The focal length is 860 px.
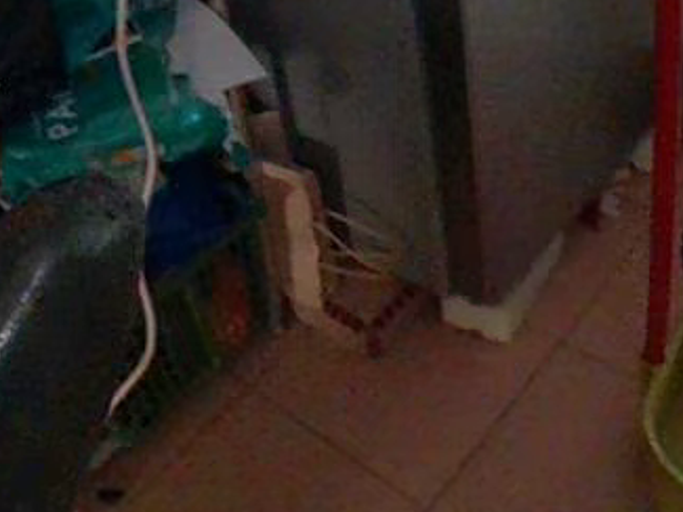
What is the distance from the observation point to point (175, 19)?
896 mm

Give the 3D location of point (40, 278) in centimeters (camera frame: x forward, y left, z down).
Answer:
(7.5, 2.6, 0.2)

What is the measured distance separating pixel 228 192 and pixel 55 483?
95.6cm

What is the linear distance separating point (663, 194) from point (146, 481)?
0.690 meters

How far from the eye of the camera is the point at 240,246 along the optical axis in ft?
3.423

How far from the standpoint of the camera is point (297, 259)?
1.132m

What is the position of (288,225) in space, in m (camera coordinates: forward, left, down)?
(1.093, 0.067, -0.040)

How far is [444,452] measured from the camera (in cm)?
104.5

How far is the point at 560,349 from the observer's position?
3.692 ft

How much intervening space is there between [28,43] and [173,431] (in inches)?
21.85

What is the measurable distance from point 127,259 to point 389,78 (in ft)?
2.775

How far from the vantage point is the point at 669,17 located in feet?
2.217

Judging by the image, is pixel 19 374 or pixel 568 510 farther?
pixel 568 510

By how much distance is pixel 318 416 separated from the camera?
3.634 feet

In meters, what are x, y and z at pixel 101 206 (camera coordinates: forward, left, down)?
(0.089, 0.025, -0.005)

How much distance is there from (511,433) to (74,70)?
2.127ft

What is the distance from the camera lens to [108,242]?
88 millimetres

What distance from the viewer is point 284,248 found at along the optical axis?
112.6cm

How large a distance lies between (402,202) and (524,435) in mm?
313

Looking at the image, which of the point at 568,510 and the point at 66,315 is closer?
the point at 66,315
